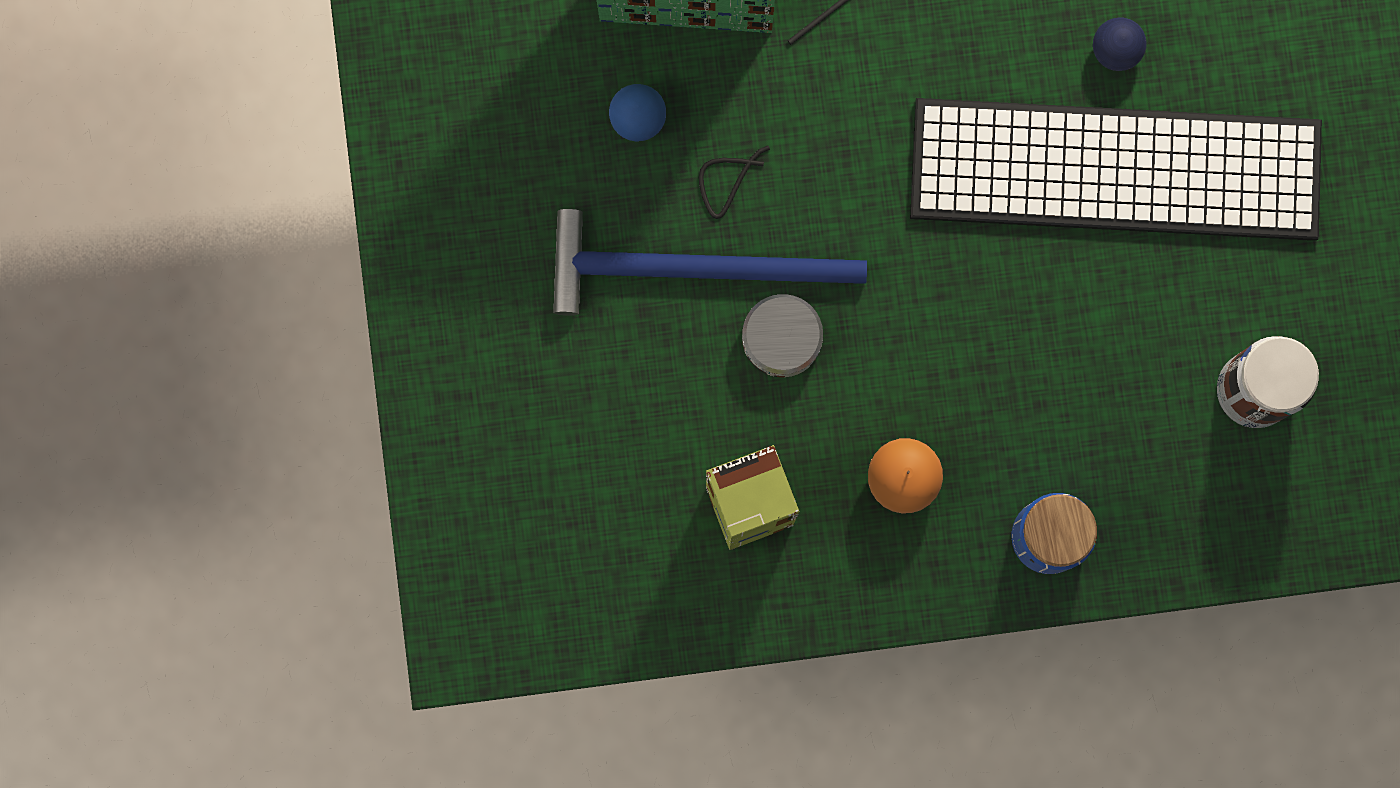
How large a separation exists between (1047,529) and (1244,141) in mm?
486

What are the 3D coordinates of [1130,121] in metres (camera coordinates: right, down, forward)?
(0.459, -0.291, 2.833)

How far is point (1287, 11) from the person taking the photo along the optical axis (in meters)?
2.865

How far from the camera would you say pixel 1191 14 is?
286.4cm

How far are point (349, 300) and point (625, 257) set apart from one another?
2.517 ft

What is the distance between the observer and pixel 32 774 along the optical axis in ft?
11.161

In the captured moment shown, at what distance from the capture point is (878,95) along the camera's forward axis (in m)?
2.855

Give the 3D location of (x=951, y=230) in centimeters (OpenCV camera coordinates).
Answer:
(26.9, -17.5, 283.6)

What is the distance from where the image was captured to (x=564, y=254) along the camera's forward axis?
9.212 feet

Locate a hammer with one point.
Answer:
(679, 265)

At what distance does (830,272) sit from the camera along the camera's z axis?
9.206 feet

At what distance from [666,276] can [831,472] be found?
0.271 meters

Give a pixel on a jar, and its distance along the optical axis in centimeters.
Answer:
(1267, 382), 268.1 centimeters

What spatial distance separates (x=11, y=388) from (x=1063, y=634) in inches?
55.25

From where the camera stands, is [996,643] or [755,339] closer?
[755,339]

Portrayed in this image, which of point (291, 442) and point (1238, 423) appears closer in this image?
point (1238, 423)

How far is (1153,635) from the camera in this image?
3.420 meters

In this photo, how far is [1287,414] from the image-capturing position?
106.14 inches
